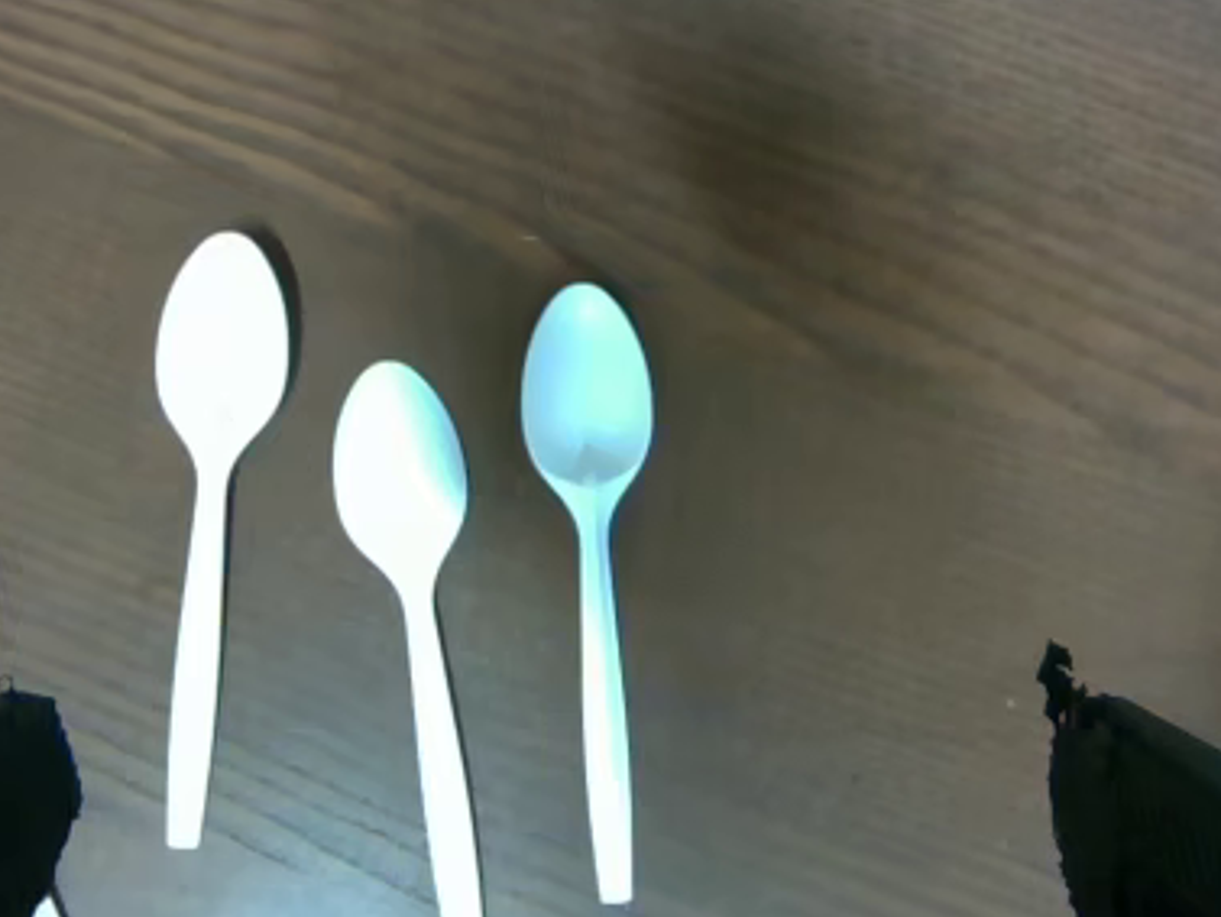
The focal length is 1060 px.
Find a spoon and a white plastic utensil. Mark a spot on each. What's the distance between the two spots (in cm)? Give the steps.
Spoon: pixel (587, 400), depth ≈ 30.1 cm
White plastic utensil: pixel (221, 364), depth ≈ 30.2 cm
Gap across the image ≈ 10.6 cm
Depth gap = 30.2 − 30.1 = 0.1 cm
Distance = √(gap across the image² + depth gap²) = √(10.6² + 0.1²) = 10.6 cm
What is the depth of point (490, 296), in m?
0.318
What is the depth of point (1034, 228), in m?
0.331
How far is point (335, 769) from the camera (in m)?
0.284
